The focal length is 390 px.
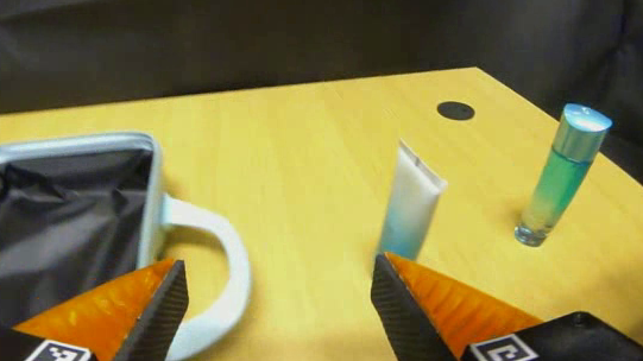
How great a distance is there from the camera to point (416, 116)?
1.538 feet

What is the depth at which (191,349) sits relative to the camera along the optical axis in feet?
0.680

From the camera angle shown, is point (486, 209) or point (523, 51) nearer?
point (486, 209)

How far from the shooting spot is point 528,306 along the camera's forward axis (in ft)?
0.834

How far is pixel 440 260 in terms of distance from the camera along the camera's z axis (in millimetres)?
297

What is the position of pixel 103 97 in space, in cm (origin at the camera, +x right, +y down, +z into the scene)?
(-32.3, -12.7, 48.6)

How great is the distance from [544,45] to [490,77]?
139 millimetres

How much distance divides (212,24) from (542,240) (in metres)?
0.483

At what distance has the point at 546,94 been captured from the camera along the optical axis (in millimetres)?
619

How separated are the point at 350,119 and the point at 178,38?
0.263 m

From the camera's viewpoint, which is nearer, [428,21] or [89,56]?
[89,56]

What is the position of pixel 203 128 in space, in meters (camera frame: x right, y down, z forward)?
(-0.147, -0.071, 0.455)

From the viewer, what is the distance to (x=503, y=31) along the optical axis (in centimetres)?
55.1

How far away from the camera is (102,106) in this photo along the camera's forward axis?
492 mm

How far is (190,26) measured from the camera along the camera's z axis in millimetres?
447

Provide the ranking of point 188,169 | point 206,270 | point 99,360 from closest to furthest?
1. point 99,360
2. point 206,270
3. point 188,169

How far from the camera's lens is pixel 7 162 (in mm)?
289

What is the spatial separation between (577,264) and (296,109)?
15.40 inches

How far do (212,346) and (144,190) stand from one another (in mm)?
173

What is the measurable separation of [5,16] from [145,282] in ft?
1.767

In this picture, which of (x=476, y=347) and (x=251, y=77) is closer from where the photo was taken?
(x=476, y=347)

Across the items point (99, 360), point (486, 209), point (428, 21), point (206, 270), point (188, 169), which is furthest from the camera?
point (428, 21)

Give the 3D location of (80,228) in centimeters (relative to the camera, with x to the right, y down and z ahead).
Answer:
(-20.7, 5.9, 28.5)
